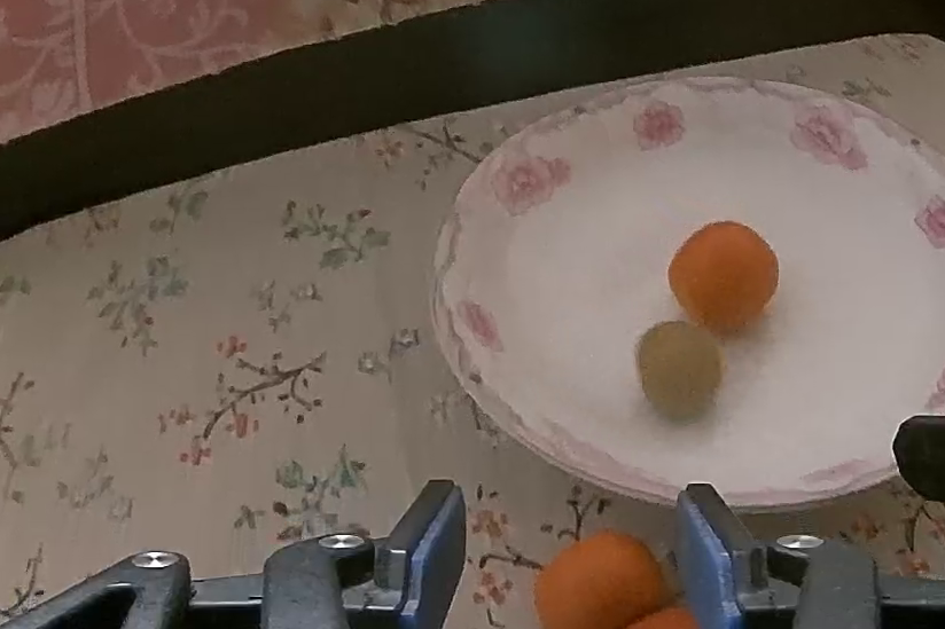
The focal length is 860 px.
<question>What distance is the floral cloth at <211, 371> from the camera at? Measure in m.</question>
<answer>About 0.281 metres from the camera.</answer>
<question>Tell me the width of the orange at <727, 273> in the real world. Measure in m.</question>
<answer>That'd be about 0.032 metres.</answer>
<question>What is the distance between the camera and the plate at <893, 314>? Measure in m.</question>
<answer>That's 0.267 metres.</answer>
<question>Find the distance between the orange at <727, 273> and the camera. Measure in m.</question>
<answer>Looks like 0.253 metres.</answer>
